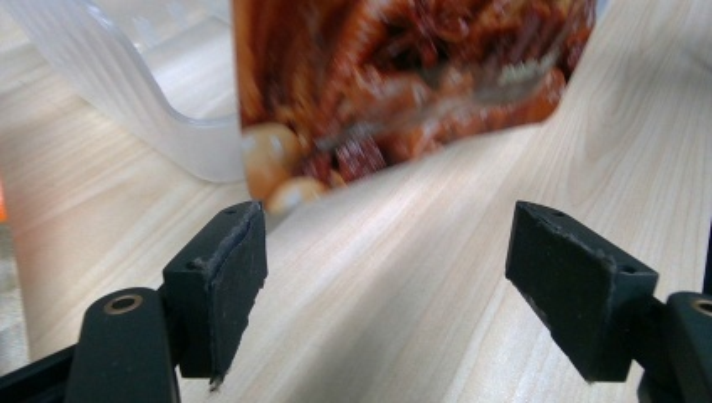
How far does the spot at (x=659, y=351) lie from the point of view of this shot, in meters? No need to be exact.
Its depth is about 0.06 m.
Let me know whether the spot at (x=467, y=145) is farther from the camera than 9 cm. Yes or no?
Yes.
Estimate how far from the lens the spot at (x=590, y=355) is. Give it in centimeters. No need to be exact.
The depth is 7 cm.
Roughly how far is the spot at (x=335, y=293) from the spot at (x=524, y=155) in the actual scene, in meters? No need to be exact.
Just about 0.14 m.
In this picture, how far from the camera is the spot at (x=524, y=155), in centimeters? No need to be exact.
The spot at (x=524, y=155) sits about 22 cm away.
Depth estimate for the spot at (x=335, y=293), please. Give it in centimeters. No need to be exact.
Looks like 16 cm.
